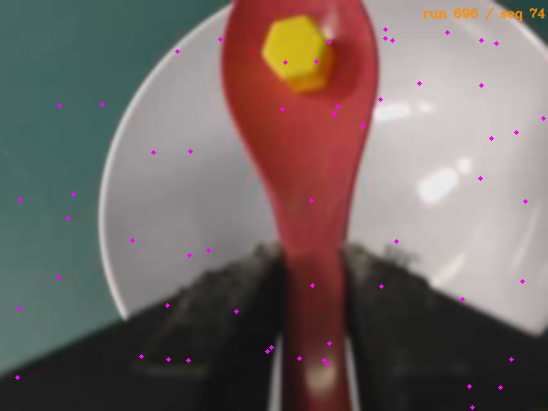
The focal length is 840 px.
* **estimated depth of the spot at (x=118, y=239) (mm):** 270
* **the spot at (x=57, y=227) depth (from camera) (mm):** 353
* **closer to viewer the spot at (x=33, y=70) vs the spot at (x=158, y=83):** spot at (x=158, y=83)
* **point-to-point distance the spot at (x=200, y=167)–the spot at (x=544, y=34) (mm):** 149
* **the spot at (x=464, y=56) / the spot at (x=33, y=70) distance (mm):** 203
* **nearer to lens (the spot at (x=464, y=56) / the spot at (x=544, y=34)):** spot at (x=464, y=56)
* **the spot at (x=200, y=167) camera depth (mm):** 307
